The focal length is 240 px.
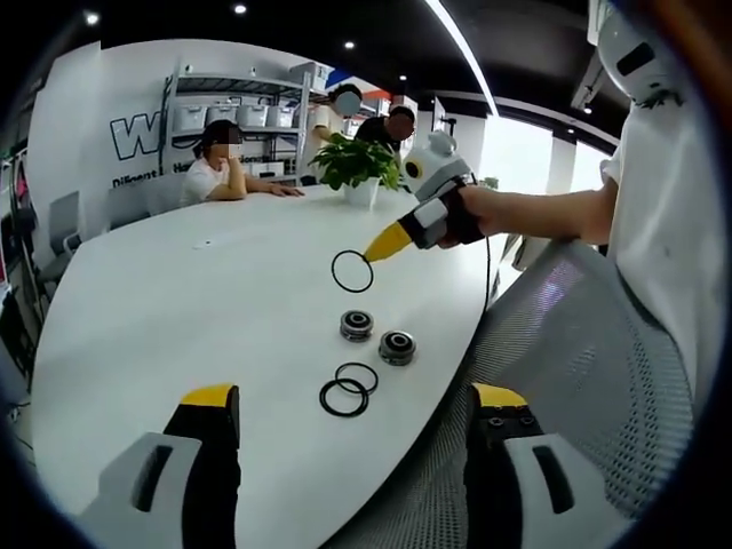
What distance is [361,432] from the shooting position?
0.592 ft

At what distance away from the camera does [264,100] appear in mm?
2226

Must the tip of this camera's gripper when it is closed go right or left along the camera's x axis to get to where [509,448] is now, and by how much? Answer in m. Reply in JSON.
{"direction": "right", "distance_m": 0.044}

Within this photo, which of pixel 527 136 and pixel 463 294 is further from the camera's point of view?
pixel 527 136

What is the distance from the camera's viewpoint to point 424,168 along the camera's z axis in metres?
0.27

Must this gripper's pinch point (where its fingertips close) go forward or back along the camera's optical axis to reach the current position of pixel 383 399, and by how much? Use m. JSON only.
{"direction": "forward", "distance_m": 0.099}

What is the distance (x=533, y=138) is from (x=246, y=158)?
5.68 meters

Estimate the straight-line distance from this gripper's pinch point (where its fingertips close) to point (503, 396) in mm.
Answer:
68

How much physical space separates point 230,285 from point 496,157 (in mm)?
5874

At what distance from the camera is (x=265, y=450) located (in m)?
0.15

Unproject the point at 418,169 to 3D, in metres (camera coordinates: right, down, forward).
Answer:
(0.070, -0.134, 0.272)

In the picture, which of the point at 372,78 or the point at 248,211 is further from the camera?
the point at 372,78

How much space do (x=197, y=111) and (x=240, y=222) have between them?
1.77 m

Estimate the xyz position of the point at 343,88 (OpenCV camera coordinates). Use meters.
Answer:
(-0.125, -1.332, 1.311)

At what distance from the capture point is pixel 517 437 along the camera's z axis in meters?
0.06

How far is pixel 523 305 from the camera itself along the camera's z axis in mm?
276

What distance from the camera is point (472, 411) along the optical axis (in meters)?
0.08

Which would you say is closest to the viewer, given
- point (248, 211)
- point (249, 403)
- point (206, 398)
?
point (206, 398)

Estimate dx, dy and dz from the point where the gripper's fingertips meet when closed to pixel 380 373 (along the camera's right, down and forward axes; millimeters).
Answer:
(17, 43, 130)

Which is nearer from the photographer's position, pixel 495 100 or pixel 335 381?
pixel 335 381

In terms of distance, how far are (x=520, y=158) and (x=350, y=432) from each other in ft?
19.67

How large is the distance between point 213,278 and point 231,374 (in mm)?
229

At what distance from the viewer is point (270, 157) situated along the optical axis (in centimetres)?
265.6

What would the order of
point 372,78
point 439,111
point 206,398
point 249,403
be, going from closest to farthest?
point 206,398 < point 249,403 < point 439,111 < point 372,78

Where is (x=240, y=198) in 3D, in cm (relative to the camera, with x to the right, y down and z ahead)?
(-55.9, -37.1, 97.9)

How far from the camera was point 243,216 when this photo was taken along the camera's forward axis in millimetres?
733

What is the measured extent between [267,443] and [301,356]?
0.11 meters
